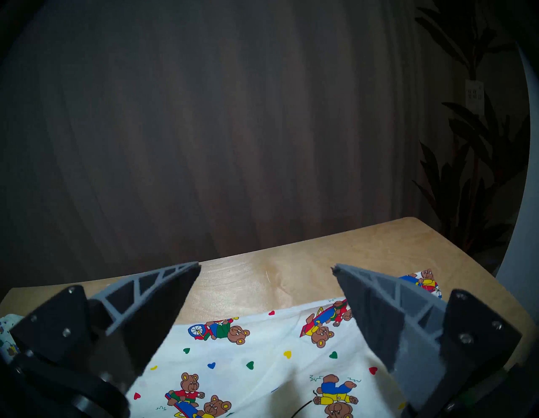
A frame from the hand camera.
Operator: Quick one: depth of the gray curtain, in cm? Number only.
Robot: 77.3
